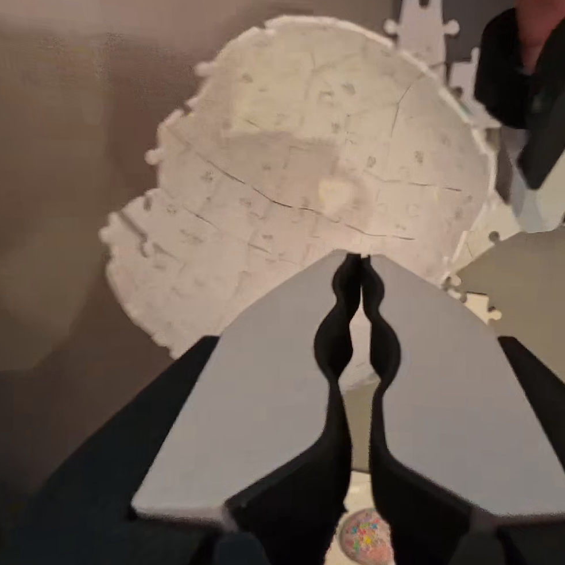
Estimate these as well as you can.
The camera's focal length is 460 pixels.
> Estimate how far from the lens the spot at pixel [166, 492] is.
3 inches
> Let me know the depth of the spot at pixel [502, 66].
6 inches
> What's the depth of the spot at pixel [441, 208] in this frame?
7 inches
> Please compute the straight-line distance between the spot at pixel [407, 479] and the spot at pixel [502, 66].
6 inches
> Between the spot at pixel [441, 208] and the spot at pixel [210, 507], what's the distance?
6 inches
